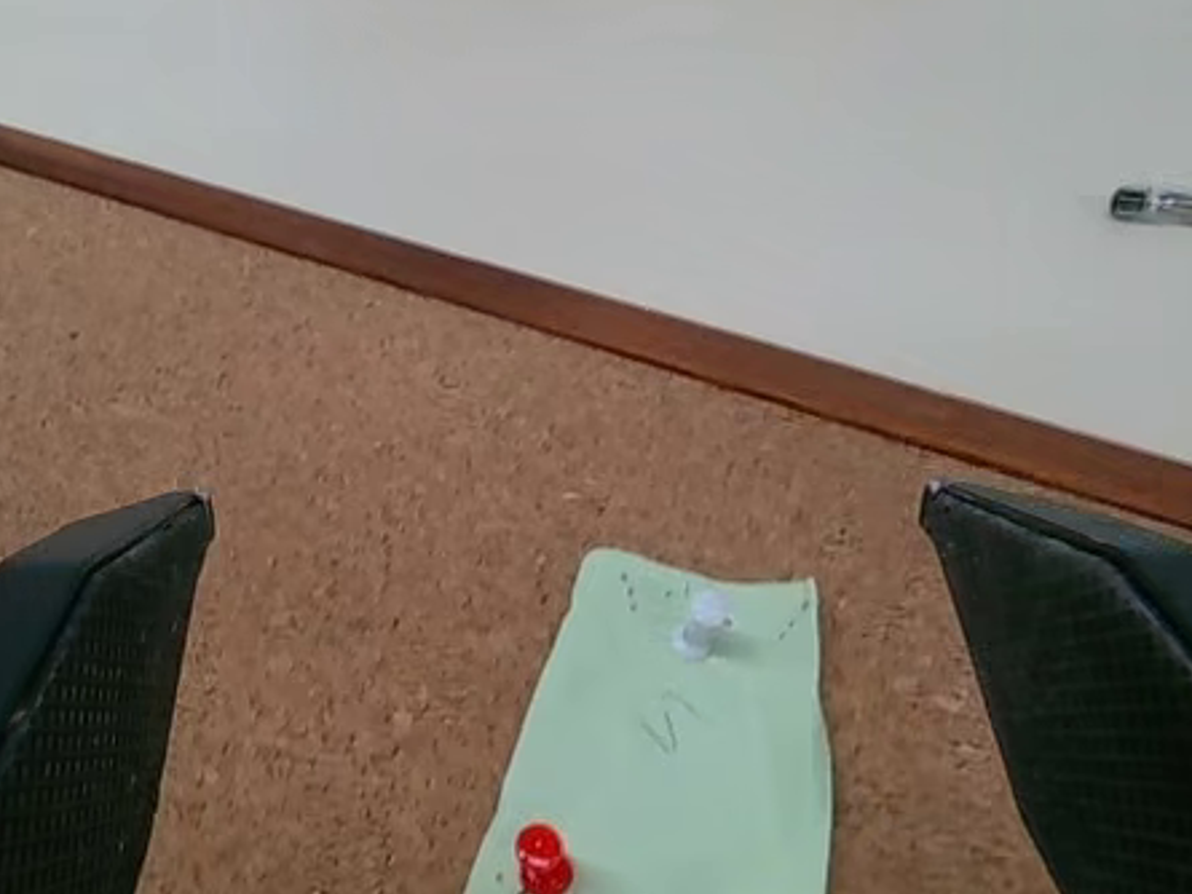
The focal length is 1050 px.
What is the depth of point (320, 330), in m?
0.255
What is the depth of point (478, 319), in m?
0.257
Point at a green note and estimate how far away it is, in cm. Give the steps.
Location: (662, 788)
Edges: (525, 716), (832, 820)
Size in the image = sqrt((832 - 525)^2 + (820 - 716)^2) = 324 px
Real size ≈ 4.9 cm
Distance = focal length * real size / size in the image = 1050 * 4.9 / 324 = 15.9 cm
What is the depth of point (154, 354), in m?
0.251
